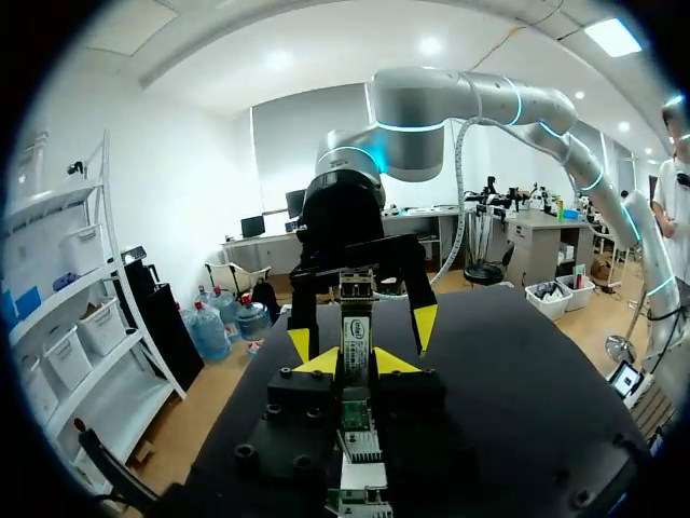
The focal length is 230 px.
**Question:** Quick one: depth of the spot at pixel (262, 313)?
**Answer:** 1459 millimeters

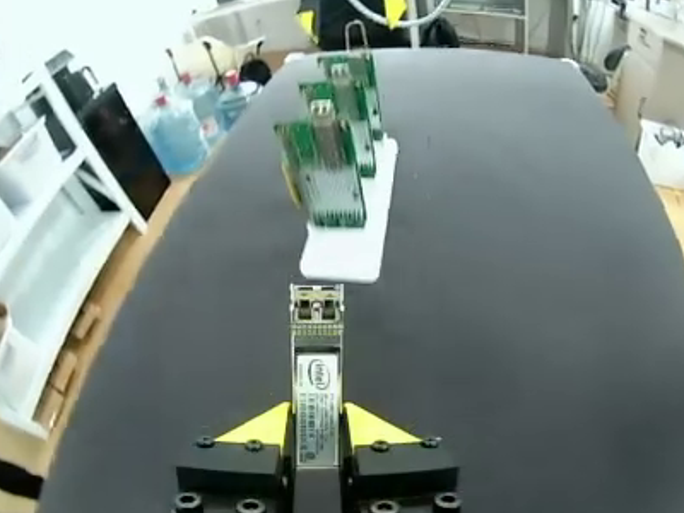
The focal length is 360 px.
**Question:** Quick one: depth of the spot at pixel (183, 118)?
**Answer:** 1718 millimeters

